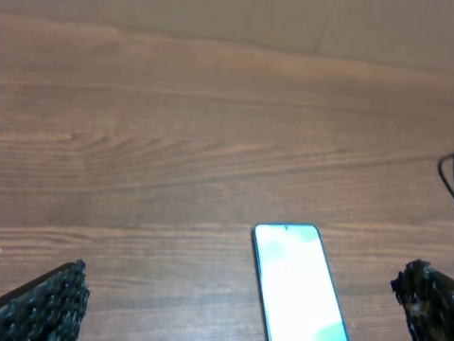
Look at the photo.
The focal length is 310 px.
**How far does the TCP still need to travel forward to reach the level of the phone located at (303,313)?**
approx. 12.9 cm

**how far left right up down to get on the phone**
right: 6.6 cm / down: 17.4 cm

